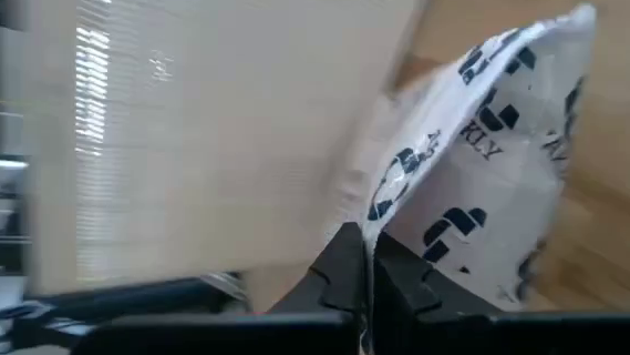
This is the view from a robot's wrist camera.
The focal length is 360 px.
Which sits closer to the camera, the surface at 172,10 or the surface at 290,273, in this frame? Tell me briefly.
The surface at 172,10, it seems.
The surface at 420,53 is it farther from camera than the surface at 227,232? (Y/N)
N.
Is distance camera to the surface at 434,273 smaller than 9.5 centimeters? (Y/N)
Y.
How far does the surface at 420,53 sit from the surface at 172,10 (centimeters)? Tell me briefly.
Roughly 15.9 centimeters.
Measure the straight-line distance from the surface at 162,224 to the surface at 434,273. [centimeters] Answer in a sentence.
That's roughly 23.1 centimeters.
The surface at 504,300 or the surface at 162,224: which one is nearer the camera? Tell me briefly.
The surface at 504,300, by the look of it.
How far is the surface at 227,232 to the surface at 290,273 (centimeters)? Tell me briefly.
Looks like 15.4 centimeters.
